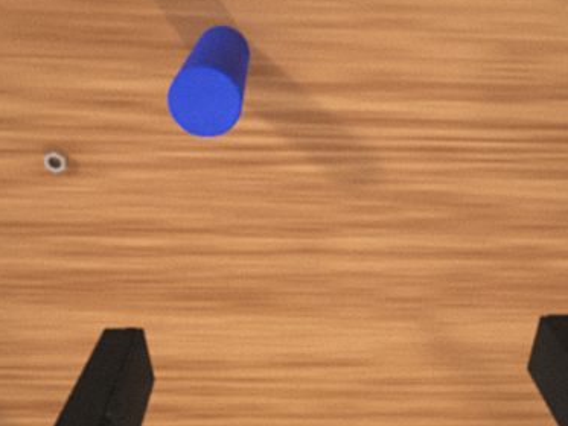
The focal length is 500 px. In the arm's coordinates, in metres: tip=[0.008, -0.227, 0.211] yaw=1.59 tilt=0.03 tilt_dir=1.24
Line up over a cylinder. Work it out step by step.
Cylinder: at (210, 84)
Where the gripper would land: (304, 138)
Gap right in the picture ≈ -0.033 m
Gap up in the picture ≈ 0.049 m
Picture right, in the arm's axes = (cos(yaw), sin(yaw)) = (cos(1.59), sin(1.59)) = (-0.019, 1.000)
Picture up, in the arm's axes = (-sin(yaw), cos(yaw)) = (-1.000, -0.019)
Move = gap right · picture right + gap up · picture up = -0.033 · (-0.019, 1.000) + 0.049 · (-1.000, -0.019) = (-0.048, -0.034) m
New position = tip + move = (0.008, -0.227) + (-0.048, -0.034) = (-0.040, -0.261) m
Length of the move = √((-0.048)² + (-0.034)²) = 0.059 m
Lined up already (within 0.02 m)? 0.059 ≥ 0.02, so no
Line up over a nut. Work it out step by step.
Nut: at (52, 163)
Where the gripper would land: (304, 138)
Gap right in the picture ≈ -0.124 m
Gap up in the picture ≈ -0.007 m
Picture right, in the arm's axes = (cos(yaw), sin(yaw)) = (cos(1.59), sin(1.59)) = (-0.019, 1.000)
Picture up, in the arm's axes = (-sin(yaw), cos(yaw)) = (-1.000, -0.019)
Move = gap right · picture right + gap up · picture up = -0.124 · (-0.019, 1.000) + (-0.007) · (-1.000, -0.019) = (0.009, -0.124) m
New position = tip + move = (0.008, -0.227) + (0.009, -0.124) = (0.017, -0.351) m
Length of the move = √(0.009² + (-0.124)²) = 0.124 m
Lined up already (within 0.02 m)? 0.124 ≥ 0.02, so no
